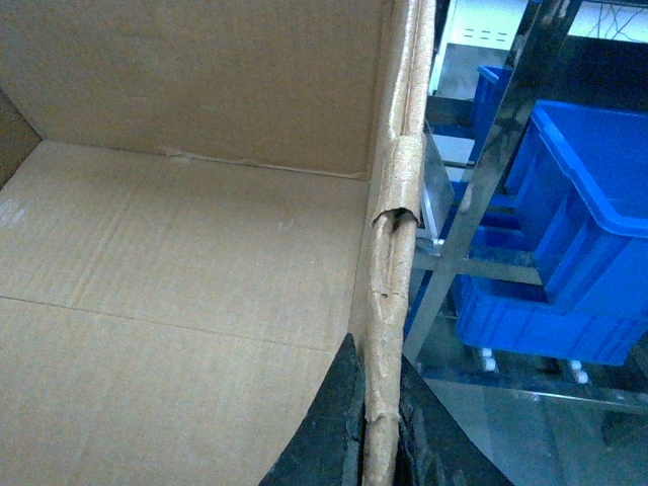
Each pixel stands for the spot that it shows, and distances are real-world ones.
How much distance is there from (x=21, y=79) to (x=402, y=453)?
0.361 metres

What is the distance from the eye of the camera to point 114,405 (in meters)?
0.239

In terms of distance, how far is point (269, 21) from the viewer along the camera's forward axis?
224 millimetres

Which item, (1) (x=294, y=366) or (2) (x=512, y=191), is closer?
(1) (x=294, y=366)

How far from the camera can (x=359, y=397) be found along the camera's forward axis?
75 millimetres

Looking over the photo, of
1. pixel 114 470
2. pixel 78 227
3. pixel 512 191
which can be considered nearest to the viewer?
pixel 114 470

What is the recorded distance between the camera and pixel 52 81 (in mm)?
287

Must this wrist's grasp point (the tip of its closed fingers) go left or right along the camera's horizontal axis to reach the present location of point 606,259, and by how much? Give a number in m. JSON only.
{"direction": "right", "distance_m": 0.311}

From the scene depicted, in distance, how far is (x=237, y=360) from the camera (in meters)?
0.253

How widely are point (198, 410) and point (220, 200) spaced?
0.504ft

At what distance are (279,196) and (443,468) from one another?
0.271 m

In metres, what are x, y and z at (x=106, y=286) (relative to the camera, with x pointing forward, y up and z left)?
(0.277, -0.023, 0.154)

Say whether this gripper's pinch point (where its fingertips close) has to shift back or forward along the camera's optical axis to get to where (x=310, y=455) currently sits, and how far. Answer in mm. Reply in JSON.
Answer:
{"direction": "back", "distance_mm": 39}

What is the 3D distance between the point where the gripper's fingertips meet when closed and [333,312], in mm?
169

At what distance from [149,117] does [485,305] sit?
74.0 cm

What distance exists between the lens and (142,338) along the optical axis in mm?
259

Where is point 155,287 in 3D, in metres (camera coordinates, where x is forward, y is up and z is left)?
(0.277, -0.024, 0.121)

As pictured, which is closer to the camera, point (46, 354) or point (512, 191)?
point (46, 354)

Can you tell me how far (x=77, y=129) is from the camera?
1.071 feet

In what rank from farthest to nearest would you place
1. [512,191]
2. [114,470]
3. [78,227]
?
[512,191] → [78,227] → [114,470]

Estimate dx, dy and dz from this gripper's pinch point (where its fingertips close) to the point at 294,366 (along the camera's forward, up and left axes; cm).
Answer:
(15.1, -4.8, 3.2)

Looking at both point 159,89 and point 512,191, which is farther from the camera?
point 512,191

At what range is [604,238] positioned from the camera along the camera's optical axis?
1.479 ft

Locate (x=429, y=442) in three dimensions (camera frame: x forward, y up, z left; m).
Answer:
(0.066, -0.031, -0.016)

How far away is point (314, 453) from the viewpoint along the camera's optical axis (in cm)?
6.2

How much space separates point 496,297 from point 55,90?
0.788 meters

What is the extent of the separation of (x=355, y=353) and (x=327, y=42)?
0.650 ft
